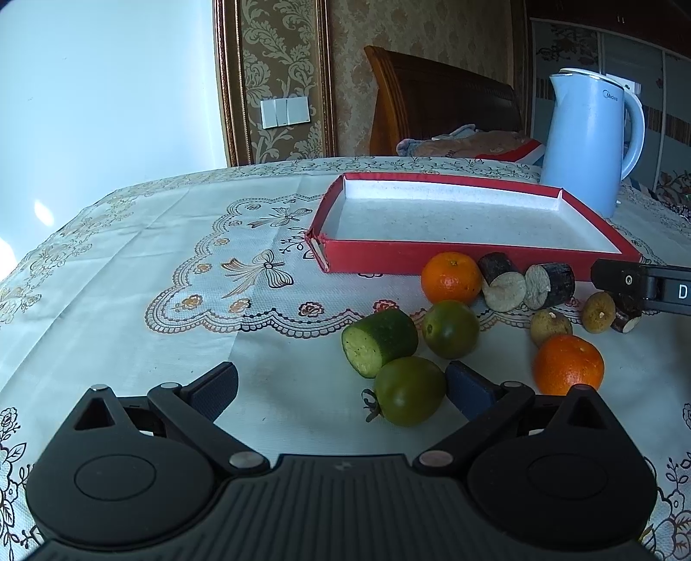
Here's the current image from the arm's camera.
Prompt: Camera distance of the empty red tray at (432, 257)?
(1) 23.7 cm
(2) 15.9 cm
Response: (1) 23.7 cm

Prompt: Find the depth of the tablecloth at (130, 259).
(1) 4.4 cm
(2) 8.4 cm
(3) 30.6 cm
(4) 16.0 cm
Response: (3) 30.6 cm

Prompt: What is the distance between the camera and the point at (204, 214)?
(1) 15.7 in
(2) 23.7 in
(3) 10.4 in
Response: (1) 15.7 in

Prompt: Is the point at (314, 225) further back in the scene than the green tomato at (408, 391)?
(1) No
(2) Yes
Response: (2) Yes

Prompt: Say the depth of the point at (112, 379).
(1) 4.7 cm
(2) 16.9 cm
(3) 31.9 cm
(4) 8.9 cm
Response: (2) 16.9 cm

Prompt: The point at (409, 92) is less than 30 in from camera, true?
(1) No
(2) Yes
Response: (1) No

